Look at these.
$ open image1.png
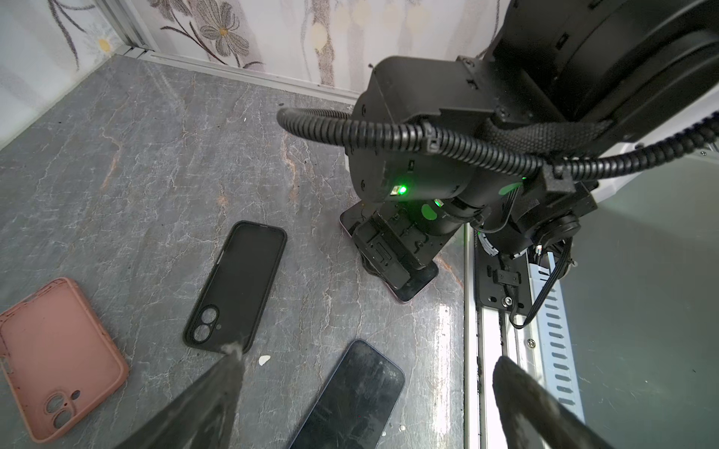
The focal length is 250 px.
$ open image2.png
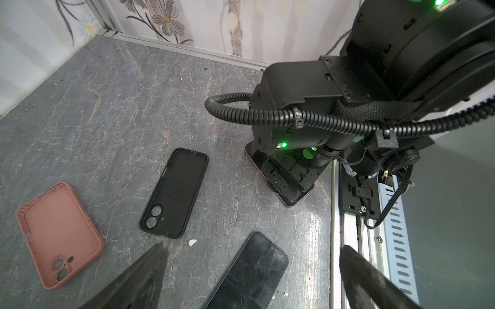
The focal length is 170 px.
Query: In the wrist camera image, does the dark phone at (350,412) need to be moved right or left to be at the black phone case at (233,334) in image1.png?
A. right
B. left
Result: B
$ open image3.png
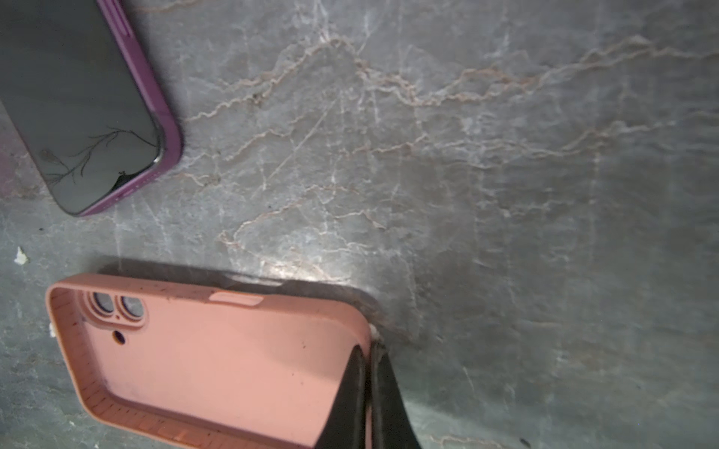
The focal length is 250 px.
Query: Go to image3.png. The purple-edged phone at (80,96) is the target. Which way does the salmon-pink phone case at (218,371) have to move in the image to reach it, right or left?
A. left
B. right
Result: A
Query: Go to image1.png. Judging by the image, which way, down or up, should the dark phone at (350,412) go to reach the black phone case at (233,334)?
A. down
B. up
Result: B
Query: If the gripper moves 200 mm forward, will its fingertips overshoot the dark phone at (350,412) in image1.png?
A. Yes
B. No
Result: A
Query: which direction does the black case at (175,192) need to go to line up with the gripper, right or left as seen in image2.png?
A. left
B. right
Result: B
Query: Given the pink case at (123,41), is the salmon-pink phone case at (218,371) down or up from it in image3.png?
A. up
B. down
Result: B
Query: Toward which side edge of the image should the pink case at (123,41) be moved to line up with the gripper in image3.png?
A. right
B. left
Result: A
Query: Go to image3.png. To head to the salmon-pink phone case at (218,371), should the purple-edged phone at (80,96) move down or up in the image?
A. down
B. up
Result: A
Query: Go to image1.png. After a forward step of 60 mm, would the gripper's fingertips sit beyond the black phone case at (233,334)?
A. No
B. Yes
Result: A
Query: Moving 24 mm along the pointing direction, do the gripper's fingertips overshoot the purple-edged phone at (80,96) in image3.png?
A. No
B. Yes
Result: A
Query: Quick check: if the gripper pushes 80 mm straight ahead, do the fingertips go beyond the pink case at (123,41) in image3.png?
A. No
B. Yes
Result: B
